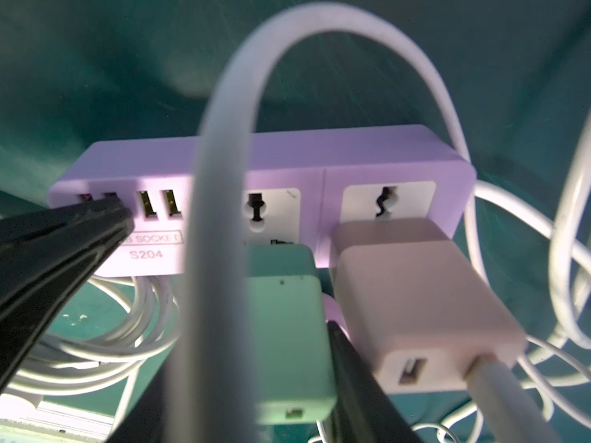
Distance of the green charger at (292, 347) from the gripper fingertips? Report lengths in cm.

About 2.5 cm.

